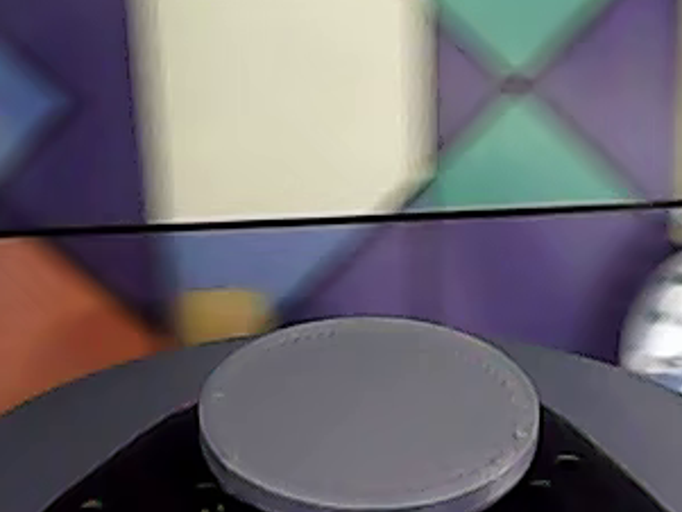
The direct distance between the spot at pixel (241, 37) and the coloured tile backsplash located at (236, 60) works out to 0.005m.
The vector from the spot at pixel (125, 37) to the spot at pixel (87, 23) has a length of 0.008m.
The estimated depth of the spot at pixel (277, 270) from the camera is 0.325m.
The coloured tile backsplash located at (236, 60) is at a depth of 0.305m.
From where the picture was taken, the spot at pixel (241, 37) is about 0.303m away.
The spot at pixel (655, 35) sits 0.312m from the camera.
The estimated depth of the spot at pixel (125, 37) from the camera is 0.301m.
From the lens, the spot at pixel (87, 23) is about 0.299m away.
